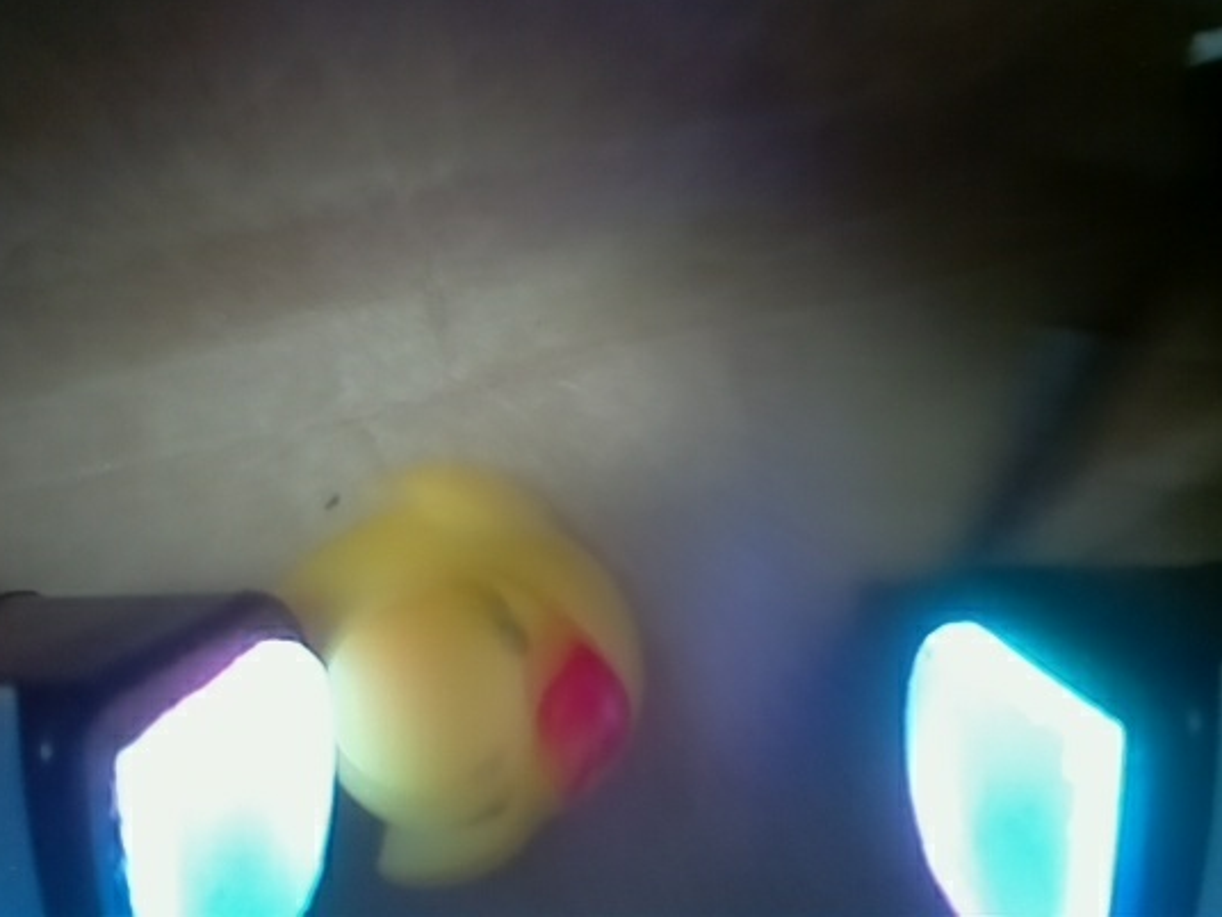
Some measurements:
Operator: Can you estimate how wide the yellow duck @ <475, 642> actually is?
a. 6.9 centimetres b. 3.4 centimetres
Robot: b.
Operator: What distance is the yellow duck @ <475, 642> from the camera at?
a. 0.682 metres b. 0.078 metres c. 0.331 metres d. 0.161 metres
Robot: b.
